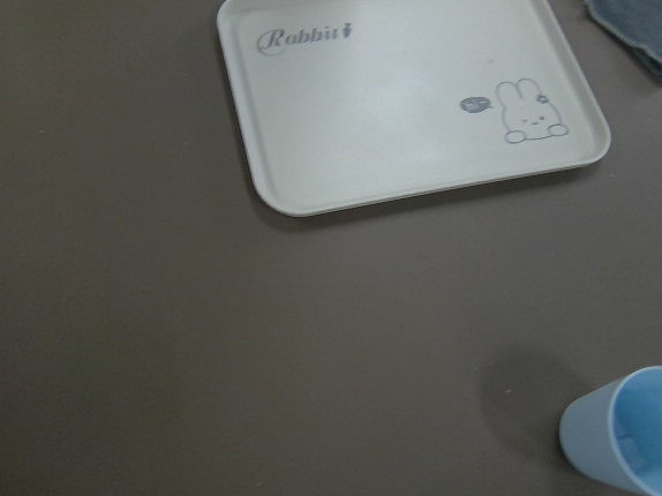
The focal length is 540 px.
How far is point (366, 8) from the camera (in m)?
0.493
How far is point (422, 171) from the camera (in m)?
0.439
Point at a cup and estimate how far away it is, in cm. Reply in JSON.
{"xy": [641, 434], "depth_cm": 36.4}
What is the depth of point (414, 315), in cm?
39.7
